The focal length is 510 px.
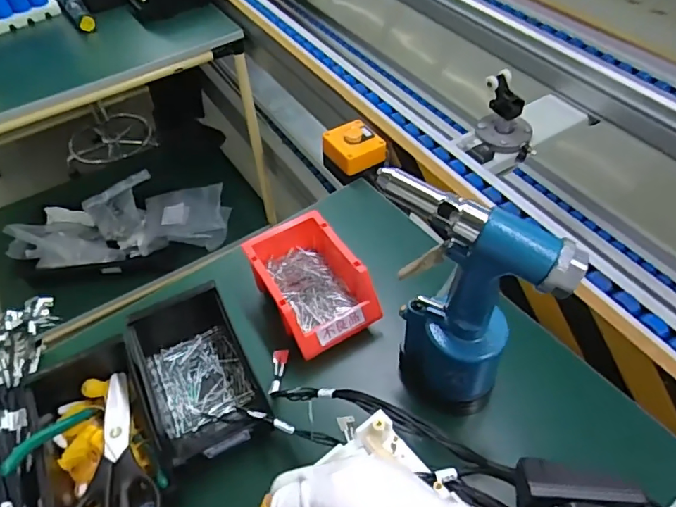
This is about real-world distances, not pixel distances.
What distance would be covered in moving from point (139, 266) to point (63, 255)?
21.1cm

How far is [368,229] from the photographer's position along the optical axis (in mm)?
757

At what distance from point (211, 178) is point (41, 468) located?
1.771 metres

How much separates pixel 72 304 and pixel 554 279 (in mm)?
1570

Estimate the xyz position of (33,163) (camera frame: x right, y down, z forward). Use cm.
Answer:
(-135.7, -40.0, 227.2)

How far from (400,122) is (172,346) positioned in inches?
21.09

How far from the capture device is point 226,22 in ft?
4.033

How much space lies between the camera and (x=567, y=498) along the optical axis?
303 millimetres

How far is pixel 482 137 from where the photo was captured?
3.317 feet

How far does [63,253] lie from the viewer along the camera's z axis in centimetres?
150.8

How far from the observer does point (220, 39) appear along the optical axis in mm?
1182

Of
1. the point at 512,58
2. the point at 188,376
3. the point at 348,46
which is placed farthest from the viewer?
the point at 348,46

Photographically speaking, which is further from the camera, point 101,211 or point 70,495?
point 101,211

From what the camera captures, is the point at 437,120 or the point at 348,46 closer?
the point at 437,120

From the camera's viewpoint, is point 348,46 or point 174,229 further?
point 348,46

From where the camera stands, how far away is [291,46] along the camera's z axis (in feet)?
3.488

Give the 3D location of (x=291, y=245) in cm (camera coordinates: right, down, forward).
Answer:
(-6.1, -1.1, 66.6)

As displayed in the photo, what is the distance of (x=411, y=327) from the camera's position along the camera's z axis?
1.728ft

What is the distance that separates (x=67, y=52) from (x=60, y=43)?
0.090ft

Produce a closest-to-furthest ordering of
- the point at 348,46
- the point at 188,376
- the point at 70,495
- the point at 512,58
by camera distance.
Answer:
the point at 70,495, the point at 188,376, the point at 512,58, the point at 348,46

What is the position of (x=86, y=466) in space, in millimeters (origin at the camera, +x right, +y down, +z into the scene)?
(-257, 217, 520)

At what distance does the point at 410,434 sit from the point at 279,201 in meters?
1.243

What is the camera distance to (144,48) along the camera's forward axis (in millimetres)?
1244
